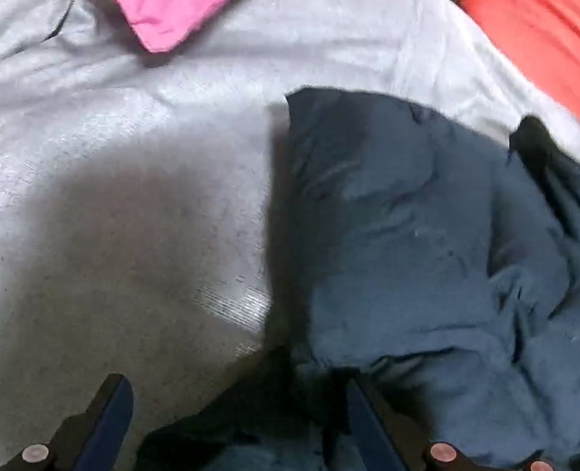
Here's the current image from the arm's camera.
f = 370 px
Prompt: Order the navy garment near (446, 257) and the spot at (324, 36) by distance to the camera: which is closest?
Response: The navy garment near (446, 257) sits closer.

Prompt: Determine whether the spot at (464, 304) is positioned farther from the camera than the grey bed near (8, 207).
Response: Nope.

Prompt: Find the distance between the spot at (101, 233) and the camera.
Response: Its depth is about 15.0 centimeters.

Prompt: Given the spot at (129, 153) and the spot at (36, 261), return the one closer to the camera.
Response: That's the spot at (36, 261).

Prompt: The navy garment near (446, 257) to the grey bed near (8, 207), how far?
Response: Estimated: 19.9 centimeters.

